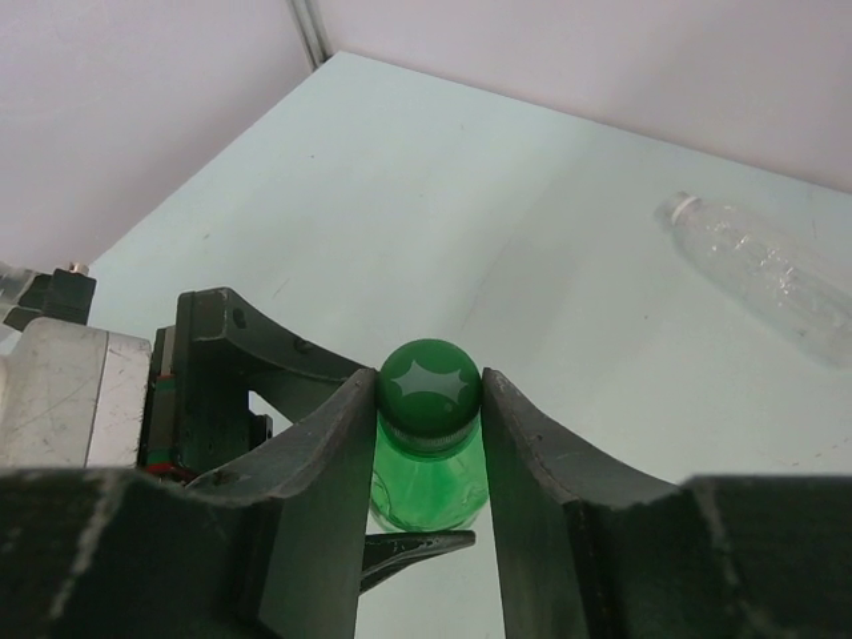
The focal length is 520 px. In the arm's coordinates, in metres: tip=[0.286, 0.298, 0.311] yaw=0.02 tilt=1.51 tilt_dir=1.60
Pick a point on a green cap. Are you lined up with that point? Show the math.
Green cap: pixel (430, 382)
Spot straight below the gripper: (427, 381)
Error right in the image ≈ 0.002 m
Error up in the image ≈ -0.004 m
Image right, in the arm's axes = (cos(yaw), sin(yaw)) = (cos(0.02), sin(0.02)) = (1.000, 0.020)
Image up, in the arm's axes = (-sin(yaw), cos(yaw)) = (-0.020, 1.000)
Move = error right * image right + error up * image up = 0.002 * (1.000, 0.020) + (-0.004) * (-0.020, 1.000) = (0.002, -0.004) m
Target = tip + move = (0.286, 0.298) + (0.002, -0.004) = (0.288, 0.294) m
Distance to move = sqrt(0.002^2 + (-0.004)^2) = 0.004 m
Lined up (within 0.02 m)? 0.004 < 0.02, so yes
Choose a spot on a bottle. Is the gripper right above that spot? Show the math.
Bottle: pixel (782, 278)
Spot straight below the gripper: (427, 381)
Error right in the image ≈ 0.255 m
Error up in the image ≈ 0.205 m
Image right, in the arm's axes = (cos(yaw), sin(yaw)) = (cos(0.02), sin(0.02)) = (1.000, 0.020)
Image up, in the arm's axes = (-sin(yaw), cos(yaw)) = (-0.020, 1.000)
Move = error right * image right + error up * image up = 0.255 * (1.000, 0.020) + 0.205 * (-0.020, 1.000) = (0.251, 0.210) m
Target = tip + move = (0.286, 0.298) + (0.251, 0.210) = (0.537, 0.508) m
Distance to move = sqrt(0.251^2 + 0.210^2) = 0.327 m
Lined up (within 0.02 m)? 0.327 >= 0.02, so no
